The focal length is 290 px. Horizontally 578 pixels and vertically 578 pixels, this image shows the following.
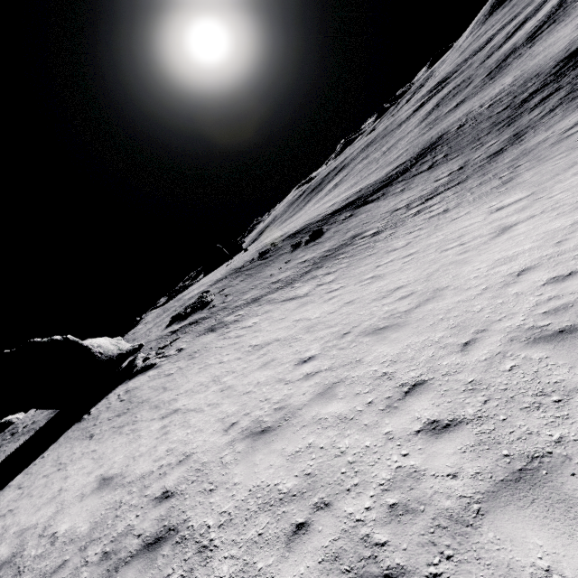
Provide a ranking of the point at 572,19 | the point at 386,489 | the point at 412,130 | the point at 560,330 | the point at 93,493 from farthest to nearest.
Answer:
the point at 412,130, the point at 572,19, the point at 93,493, the point at 560,330, the point at 386,489

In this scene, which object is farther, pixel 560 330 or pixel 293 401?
pixel 293 401

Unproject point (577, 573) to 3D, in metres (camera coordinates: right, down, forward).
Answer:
(2.20, 2.18, 2.21)

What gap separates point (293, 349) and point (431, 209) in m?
16.2

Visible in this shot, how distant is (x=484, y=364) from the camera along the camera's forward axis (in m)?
4.71

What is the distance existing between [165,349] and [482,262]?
67.7 feet

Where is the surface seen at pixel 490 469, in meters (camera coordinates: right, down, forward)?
(2.26, 2.02, 3.23)

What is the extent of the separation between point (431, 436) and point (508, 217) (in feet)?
34.8

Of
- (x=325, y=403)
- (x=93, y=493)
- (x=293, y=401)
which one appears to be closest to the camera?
(x=325, y=403)

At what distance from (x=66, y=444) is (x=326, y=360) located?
46.4 ft

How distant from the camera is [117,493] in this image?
7.48 meters

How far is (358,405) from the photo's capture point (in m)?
5.55

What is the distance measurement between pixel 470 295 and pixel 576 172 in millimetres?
9031

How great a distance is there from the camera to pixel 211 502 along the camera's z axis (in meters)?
5.35

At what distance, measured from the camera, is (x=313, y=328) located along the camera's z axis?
37.6 feet

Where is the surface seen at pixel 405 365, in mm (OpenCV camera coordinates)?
(2392, 1573, 5957)

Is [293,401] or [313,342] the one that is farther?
[313,342]

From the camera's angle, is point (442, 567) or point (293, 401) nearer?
point (442, 567)

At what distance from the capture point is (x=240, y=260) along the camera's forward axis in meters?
44.8

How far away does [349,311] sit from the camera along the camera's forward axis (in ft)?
36.5

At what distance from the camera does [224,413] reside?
336 inches

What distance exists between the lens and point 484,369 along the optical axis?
4602 mm

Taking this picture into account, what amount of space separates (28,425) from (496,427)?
32.1 meters
